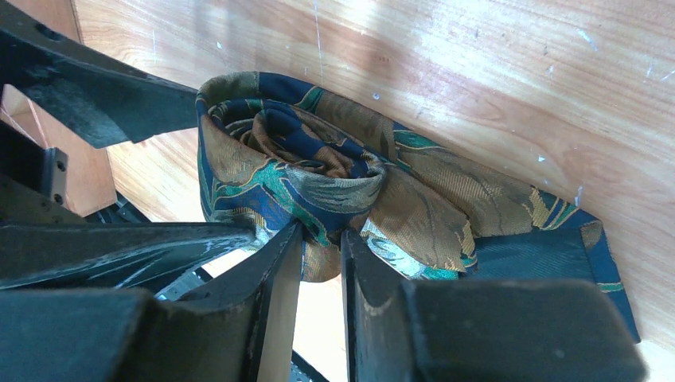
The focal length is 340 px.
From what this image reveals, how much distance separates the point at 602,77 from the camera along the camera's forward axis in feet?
0.33

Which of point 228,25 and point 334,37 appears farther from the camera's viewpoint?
point 228,25

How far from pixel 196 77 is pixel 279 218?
13.2 centimetres

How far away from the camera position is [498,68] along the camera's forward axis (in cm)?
11.7

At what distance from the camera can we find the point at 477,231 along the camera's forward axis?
0.452 feet

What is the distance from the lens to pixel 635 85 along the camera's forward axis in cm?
9.8

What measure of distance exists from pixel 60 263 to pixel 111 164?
0.33m

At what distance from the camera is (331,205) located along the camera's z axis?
0.13 m

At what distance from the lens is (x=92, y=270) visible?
121 millimetres

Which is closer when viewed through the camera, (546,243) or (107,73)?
(546,243)

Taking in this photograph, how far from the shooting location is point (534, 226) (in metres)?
0.12

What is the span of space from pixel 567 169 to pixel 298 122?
0.339 ft

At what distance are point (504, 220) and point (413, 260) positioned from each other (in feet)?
0.14

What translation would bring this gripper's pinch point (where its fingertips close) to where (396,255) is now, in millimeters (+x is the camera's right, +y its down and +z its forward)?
(35, 13, 10)

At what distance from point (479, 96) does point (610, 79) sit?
0.124 feet

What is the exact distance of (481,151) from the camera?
133mm

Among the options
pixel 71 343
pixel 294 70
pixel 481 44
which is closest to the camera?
pixel 71 343

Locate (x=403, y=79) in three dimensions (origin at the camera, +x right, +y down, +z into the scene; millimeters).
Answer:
(28, -45, 139)

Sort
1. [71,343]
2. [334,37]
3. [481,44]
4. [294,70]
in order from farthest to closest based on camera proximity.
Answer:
[294,70] > [334,37] > [481,44] > [71,343]

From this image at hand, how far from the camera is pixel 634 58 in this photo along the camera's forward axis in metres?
0.10

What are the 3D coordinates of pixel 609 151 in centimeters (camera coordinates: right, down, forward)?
(8.9, -1.2, 10.9)

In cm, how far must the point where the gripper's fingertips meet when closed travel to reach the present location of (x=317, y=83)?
7.1

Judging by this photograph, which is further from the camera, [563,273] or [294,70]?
[294,70]

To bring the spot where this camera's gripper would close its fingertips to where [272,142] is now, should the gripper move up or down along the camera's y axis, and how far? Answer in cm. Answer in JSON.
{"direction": "up", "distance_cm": 3.8}

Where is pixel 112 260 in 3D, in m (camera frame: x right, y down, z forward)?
(-0.076, 0.024, 0.115)

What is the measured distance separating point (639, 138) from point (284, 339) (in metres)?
0.12

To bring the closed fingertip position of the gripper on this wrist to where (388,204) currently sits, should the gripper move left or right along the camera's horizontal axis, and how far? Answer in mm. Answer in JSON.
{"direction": "right", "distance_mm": 29}
